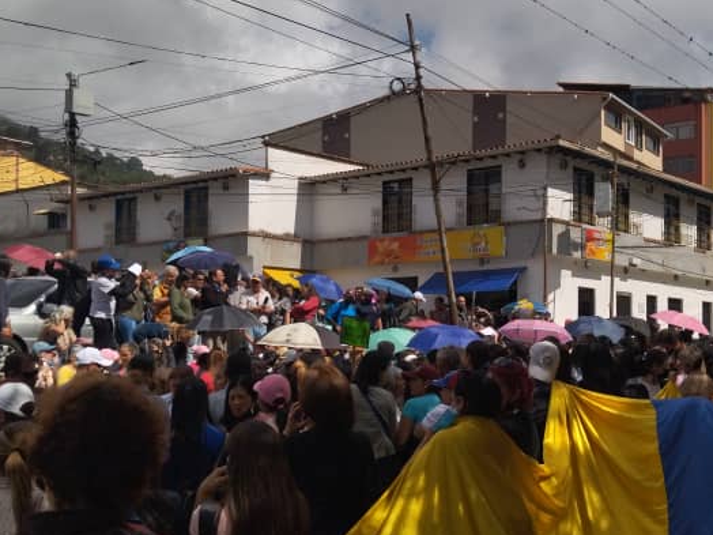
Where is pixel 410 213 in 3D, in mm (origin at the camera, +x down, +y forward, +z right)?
(-2171, 40109, 2179)

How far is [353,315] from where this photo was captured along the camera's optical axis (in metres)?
19.5

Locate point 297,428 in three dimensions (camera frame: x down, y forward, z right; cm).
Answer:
(97, 597, -35)

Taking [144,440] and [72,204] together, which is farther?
[72,204]

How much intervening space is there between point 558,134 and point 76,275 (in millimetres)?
31108

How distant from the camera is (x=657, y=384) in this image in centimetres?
1113

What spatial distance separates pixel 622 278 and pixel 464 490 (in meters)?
37.3

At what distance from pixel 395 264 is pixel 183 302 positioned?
76.5ft

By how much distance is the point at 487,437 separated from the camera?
17.3 ft

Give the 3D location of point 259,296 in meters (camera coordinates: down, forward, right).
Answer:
(0.63, 21.73, -2.09)

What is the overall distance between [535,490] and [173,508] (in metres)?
2.18

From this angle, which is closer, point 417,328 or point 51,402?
point 51,402

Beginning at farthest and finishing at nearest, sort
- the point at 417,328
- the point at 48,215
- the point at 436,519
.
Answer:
the point at 48,215 > the point at 417,328 > the point at 436,519

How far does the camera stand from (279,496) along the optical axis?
13.4 ft

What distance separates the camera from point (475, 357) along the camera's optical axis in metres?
8.60

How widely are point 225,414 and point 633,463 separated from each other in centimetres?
304

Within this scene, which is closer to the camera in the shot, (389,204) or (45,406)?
(45,406)

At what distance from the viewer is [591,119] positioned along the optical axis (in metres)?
42.4

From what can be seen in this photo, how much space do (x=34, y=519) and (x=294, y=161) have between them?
41.6m

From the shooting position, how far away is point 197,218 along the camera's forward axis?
1703 inches

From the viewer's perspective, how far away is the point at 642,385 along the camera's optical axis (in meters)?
9.06

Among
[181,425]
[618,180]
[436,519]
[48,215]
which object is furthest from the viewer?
[48,215]

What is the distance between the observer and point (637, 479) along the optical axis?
6170 mm
